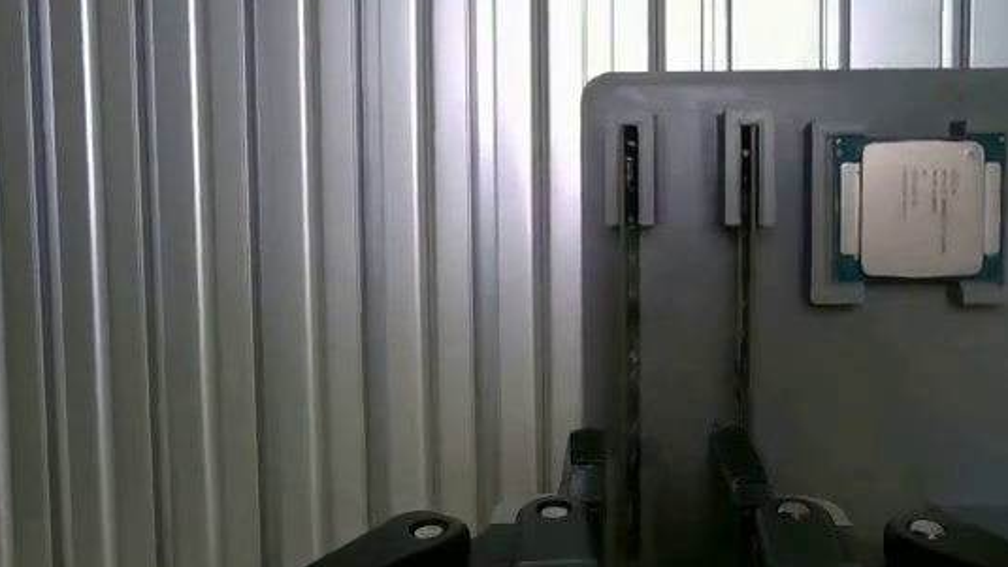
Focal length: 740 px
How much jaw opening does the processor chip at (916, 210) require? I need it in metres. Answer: 0.038 m
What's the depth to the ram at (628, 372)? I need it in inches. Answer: 9.4 in
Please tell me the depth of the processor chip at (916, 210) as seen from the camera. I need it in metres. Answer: 0.228 m
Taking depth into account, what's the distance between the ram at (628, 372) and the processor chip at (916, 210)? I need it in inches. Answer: 4.1 in
